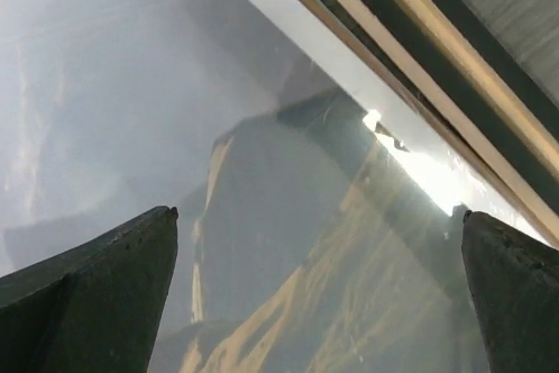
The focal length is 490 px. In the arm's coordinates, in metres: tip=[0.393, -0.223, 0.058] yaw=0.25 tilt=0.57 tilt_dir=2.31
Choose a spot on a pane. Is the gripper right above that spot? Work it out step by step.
Pane: at (107, 78)
Spot straight below the gripper: (346, 174)
Error right in the picture ≈ -0.100 m
Error up in the picture ≈ 0.031 m
Picture right, in the arm's axes = (cos(yaw), sin(yaw)) = (cos(0.25), sin(0.25)) = (0.969, 0.247)
Picture up, in the arm's axes = (-sin(yaw), cos(yaw)) = (-0.247, 0.969)
Move = error right × picture right + error up × picture up = -0.100 × (0.969, 0.247) + 0.031 × (-0.247, 0.969) = (-0.105, 0.005) m
Goal = tip + move = (0.393, -0.223) + (-0.105, 0.005) = (0.288, -0.218) m
Distance to move = √((-0.105)² + 0.005²) = 0.105 m
Lined up (within 0.02 m)? 0.105 ≥ 0.02, so no
